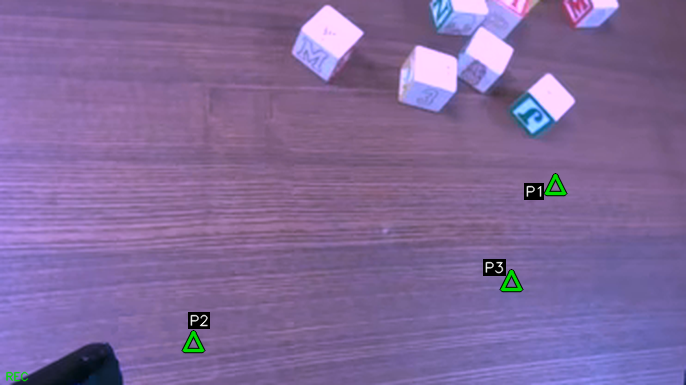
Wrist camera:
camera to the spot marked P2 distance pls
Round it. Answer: 12 inches
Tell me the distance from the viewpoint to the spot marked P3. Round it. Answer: 15 inches
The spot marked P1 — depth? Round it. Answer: 17 inches
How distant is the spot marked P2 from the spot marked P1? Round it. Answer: 10 inches
